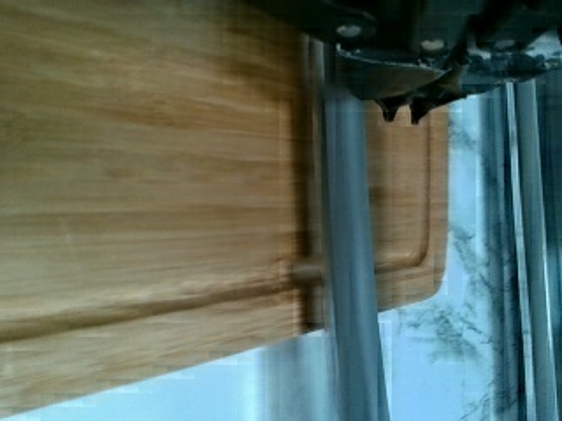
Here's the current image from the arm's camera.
- Depth-wise, which is further back, the spot at pixel (394, 239) or the spot at pixel (246, 176)? Answer in a sentence.
- Of the spot at pixel (394, 239) and the spot at pixel (246, 176), the camera is farther from the spot at pixel (394, 239).
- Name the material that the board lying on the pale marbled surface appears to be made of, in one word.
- Wood
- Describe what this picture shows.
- A blurry close-up shows a light brown wooden board with a groove near its edge on a white marbled surface, with grey metallic bars and a dark gripper in front of it.
- The spot at pixel (204, 174) nearer to the lens than the spot at pixel (99, 193)? Write 1 for yes and 0 for no.
- 0
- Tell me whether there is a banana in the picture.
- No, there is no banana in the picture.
